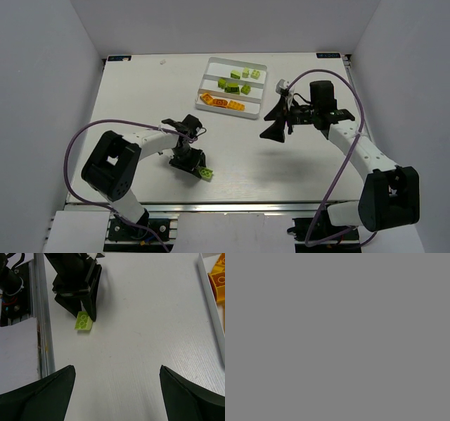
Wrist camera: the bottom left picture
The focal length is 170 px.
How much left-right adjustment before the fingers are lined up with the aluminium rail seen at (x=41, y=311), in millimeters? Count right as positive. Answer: -225
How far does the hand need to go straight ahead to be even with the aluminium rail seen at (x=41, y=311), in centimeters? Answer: 29.3
